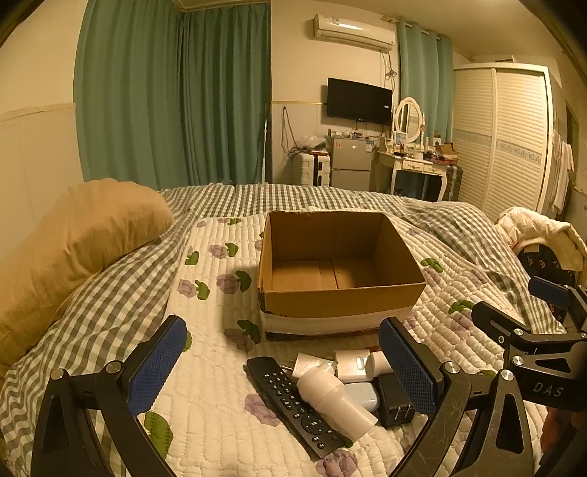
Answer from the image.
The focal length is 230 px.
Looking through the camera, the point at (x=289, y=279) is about 0.418 meters away.
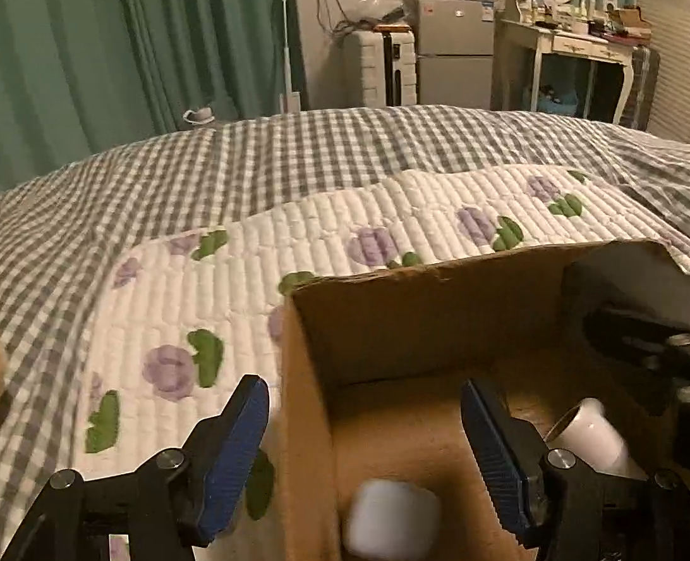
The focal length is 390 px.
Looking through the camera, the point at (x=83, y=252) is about 0.324 meters away.
